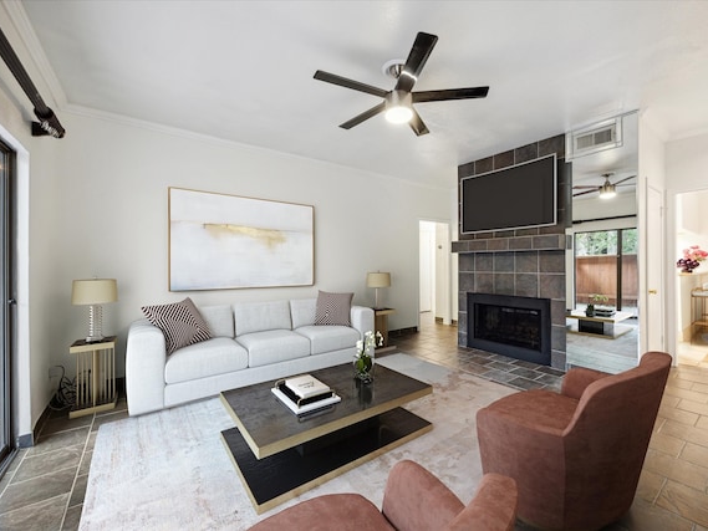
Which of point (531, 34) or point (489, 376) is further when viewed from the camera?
point (489, 376)

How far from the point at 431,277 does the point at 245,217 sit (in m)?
4.66

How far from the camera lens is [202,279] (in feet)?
13.0

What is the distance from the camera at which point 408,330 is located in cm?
595

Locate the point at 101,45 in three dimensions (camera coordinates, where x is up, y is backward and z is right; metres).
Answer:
(1.57, -2.39, -1.79)

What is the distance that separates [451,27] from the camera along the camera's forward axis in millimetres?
2089

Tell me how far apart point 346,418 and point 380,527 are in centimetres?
97

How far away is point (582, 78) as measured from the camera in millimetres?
2634

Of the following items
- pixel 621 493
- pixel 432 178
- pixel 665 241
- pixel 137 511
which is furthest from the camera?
pixel 432 178

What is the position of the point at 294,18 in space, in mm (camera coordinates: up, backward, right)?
(1571, -2071, -373)

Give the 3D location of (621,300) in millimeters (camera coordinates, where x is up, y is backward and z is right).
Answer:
(-405, -3596, 3114)

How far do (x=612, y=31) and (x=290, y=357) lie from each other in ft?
12.6

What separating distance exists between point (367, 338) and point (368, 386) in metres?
0.37

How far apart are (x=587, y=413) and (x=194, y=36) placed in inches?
124

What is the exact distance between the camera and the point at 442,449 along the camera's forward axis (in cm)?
225

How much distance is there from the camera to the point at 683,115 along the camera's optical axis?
325 centimetres

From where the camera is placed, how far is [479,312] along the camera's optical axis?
4884 millimetres

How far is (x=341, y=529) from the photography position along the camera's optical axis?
106cm

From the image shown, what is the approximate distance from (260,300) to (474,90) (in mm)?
3474

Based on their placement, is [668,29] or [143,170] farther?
[143,170]

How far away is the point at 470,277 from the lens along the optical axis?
493 centimetres

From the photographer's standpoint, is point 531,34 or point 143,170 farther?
point 143,170

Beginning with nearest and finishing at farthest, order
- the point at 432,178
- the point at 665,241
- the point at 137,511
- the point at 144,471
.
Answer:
the point at 137,511, the point at 144,471, the point at 665,241, the point at 432,178
